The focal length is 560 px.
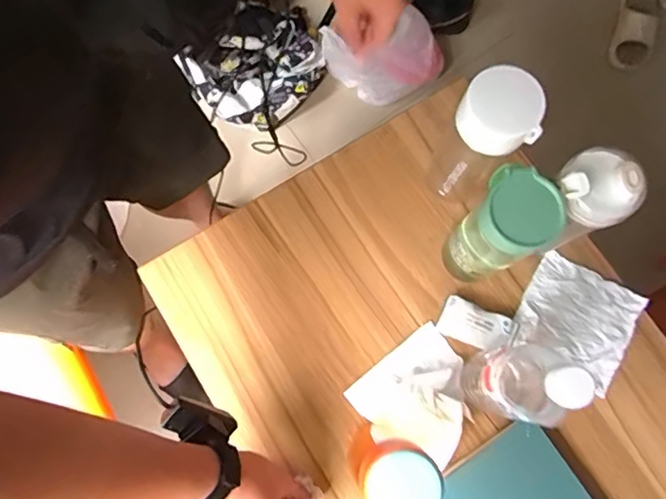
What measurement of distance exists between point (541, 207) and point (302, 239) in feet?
0.94

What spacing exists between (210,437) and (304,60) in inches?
47.09

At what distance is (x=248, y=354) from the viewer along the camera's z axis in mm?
643

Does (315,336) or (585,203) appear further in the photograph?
(315,336)

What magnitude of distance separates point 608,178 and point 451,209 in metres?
0.21

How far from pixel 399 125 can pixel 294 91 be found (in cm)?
82.3

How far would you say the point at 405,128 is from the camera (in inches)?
28.08

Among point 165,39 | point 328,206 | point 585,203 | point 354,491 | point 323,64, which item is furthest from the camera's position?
point 323,64

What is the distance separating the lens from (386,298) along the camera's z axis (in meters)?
0.66

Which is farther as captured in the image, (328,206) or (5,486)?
(328,206)

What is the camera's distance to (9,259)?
21.08 inches

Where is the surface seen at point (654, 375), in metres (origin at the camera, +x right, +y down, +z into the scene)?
(0.372, 0.146, 0.655)

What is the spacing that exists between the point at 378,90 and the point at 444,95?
81.3 cm

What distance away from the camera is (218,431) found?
52.2 cm

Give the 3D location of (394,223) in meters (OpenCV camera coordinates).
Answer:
(0.075, -0.032, 0.681)

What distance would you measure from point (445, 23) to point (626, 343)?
112.3cm

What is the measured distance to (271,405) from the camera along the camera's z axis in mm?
631

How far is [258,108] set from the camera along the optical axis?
1462 mm

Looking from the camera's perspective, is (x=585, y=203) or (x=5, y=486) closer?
(x=5, y=486)

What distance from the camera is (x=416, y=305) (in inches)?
26.00

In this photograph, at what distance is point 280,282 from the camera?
65.9 cm

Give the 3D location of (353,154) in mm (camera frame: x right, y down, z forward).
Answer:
(26, -119, 698)

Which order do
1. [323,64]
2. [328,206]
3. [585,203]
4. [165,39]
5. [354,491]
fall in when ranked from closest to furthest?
[165,39], [585,203], [354,491], [328,206], [323,64]
